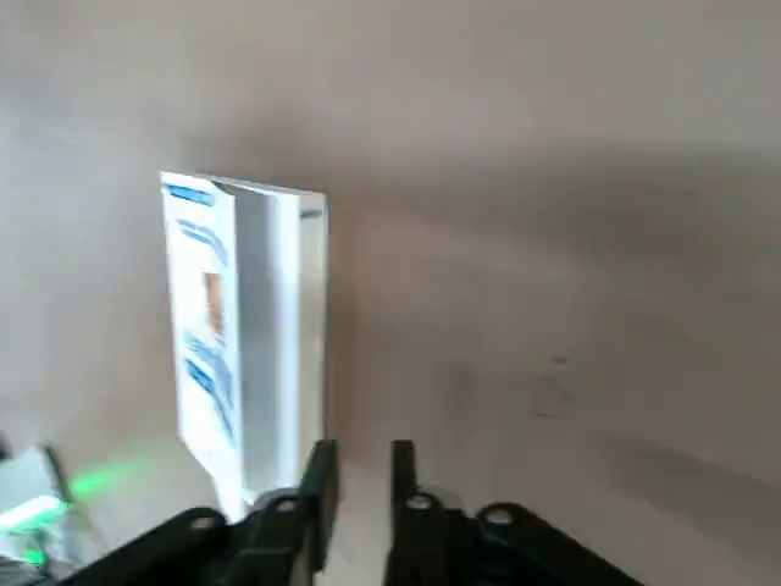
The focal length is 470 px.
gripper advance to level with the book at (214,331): 18 cm
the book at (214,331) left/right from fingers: left 12 cm
